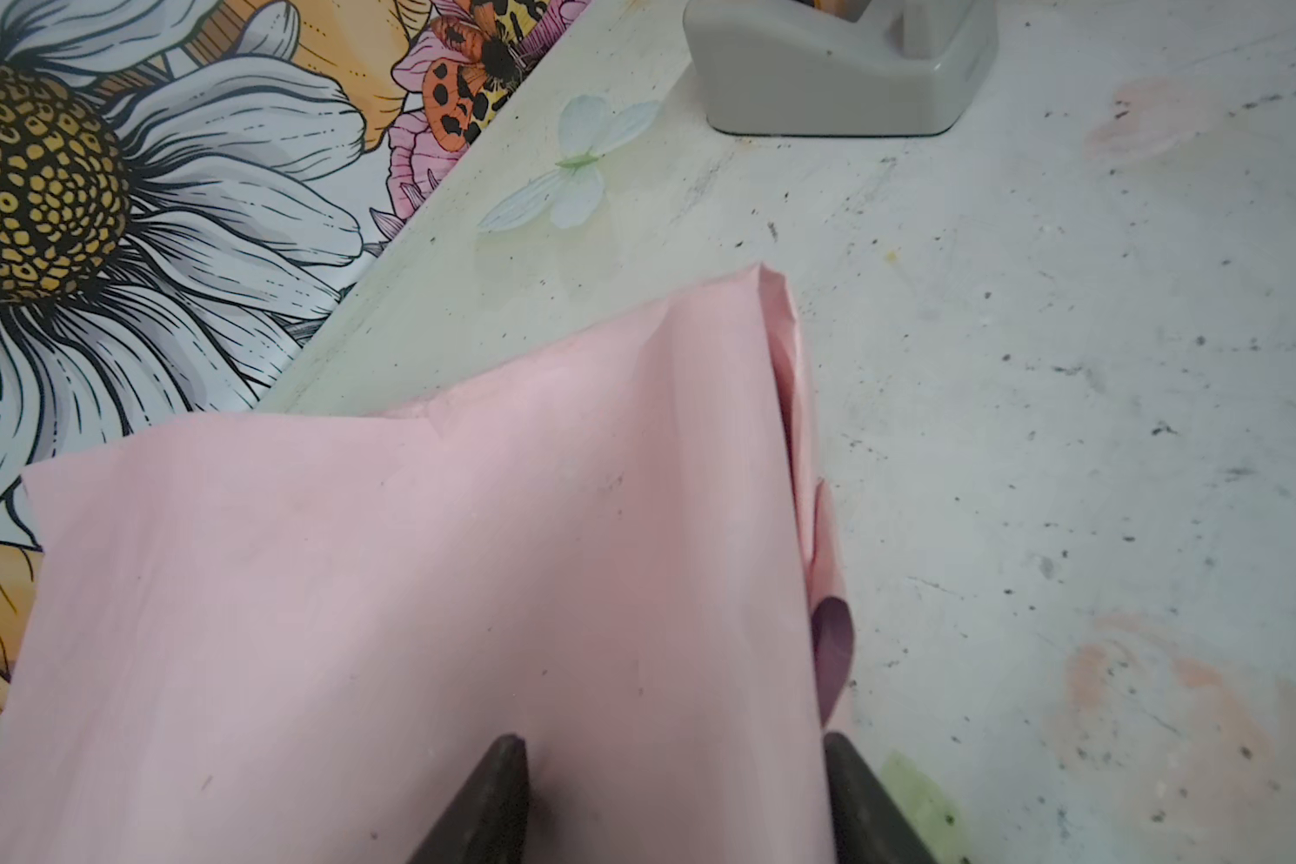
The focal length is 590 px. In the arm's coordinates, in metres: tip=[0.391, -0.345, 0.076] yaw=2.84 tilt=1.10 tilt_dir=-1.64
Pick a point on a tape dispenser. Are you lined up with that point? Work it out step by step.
Tape dispenser: at (836, 38)
Where the gripper would land if lowered vertically: (669, 778)
Error right in the picture ≈ 0.059 m
Error up in the picture ≈ 0.229 m
Picture right, in the arm's axes = (cos(yaw), sin(yaw)) = (cos(2.84), sin(2.84)) = (-0.955, 0.297)
Picture up, in the arm's axes = (-sin(yaw), cos(yaw)) = (-0.297, -0.955)
Move = error right · picture right + error up · picture up = 0.059 · (-0.955, 0.297) + 0.229 · (-0.297, -0.955) = (-0.124, -0.201) m
New position = tip + move = (0.391, -0.345) + (-0.124, -0.201) = (0.267, -0.546) m
Distance to move = √((-0.124)² + (-0.201)²) = 0.236 m
Lined up (within 0.02 m)? 0.236 ≥ 0.02, so no
